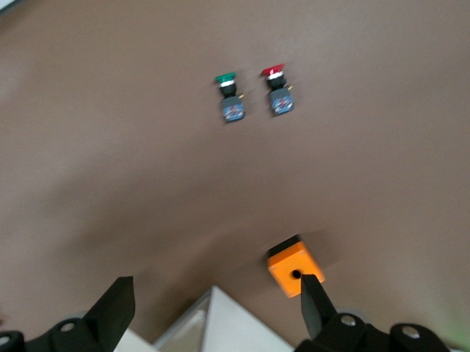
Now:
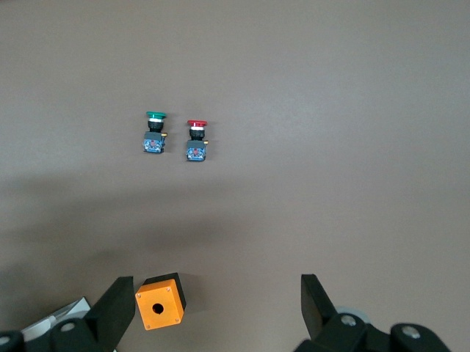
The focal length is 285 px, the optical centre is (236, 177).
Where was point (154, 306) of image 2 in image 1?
[292, 273]
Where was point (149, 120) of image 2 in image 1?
[220, 86]
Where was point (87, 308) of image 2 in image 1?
[224, 294]
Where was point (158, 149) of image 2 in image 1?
[241, 114]
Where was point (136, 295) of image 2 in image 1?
[271, 268]
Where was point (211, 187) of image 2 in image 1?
[308, 135]
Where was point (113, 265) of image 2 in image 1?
[231, 247]
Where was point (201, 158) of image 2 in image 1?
[290, 107]
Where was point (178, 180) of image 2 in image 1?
[269, 140]
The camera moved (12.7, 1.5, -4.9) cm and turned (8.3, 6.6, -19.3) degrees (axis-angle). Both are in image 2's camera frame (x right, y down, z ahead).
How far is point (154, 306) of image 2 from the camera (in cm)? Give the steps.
Same point in image 1: (292, 273)
Lens distortion: small
Without the rotation = (292, 273) rotated by (-8.3, -6.6, 19.3) degrees = (218, 328)
Parallax in x = 218 - 154 = 64 px
Pixels from centre = 218 - 236 = -18 px
Depth = (focal length · move right - pixels from centre · move ahead) / parallax = (285 · 12.7 - (-18) · (-4.9)) / 64 = (3619.5 - 88.2) / 64 = 3531.3 / 64 = 55.2 cm
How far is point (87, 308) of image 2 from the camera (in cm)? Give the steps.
Same point in image 1: (224, 294)
Lens distortion: small
Without the rotation = (224, 294) rotated by (-8.3, -6.6, 19.3) degrees = (140, 330)
Parallax in x = 140 - 87 = 53 px
Pixels from centre = 140 - 236 = -96 px
Depth = (focal length · move right - pixels from centre · move ahead) / parallax = (285 · 12.7 - (-96) · (-4.9)) / 53 = (3619.5 - 470.4) / 53 = 3149.1 / 53 = 59.4 cm
